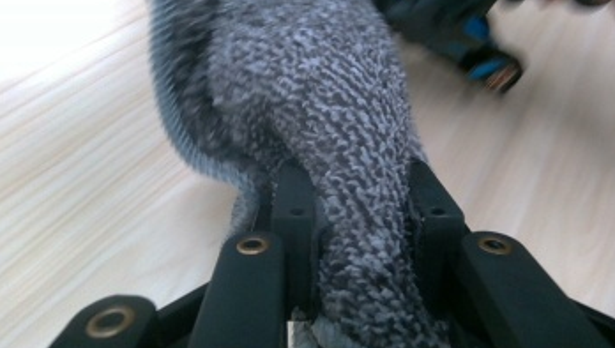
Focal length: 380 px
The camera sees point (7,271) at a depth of 0.164 meters.
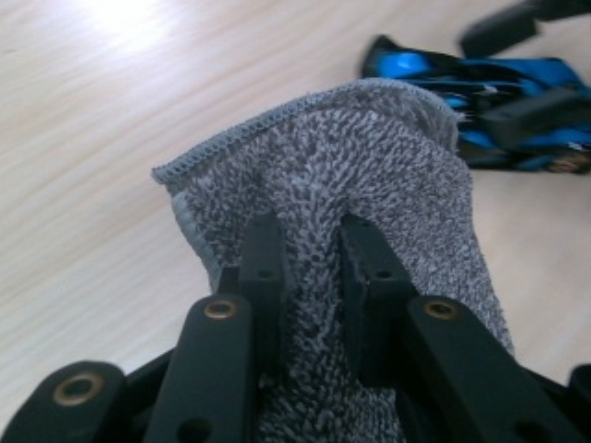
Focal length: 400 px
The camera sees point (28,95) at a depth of 0.224 meters.
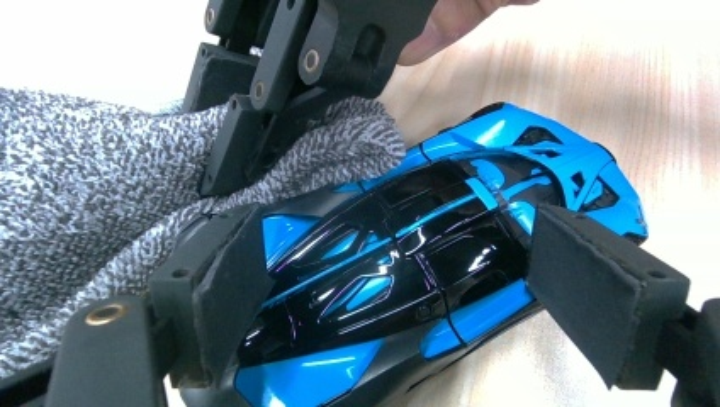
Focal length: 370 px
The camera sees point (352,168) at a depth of 0.112 meters.
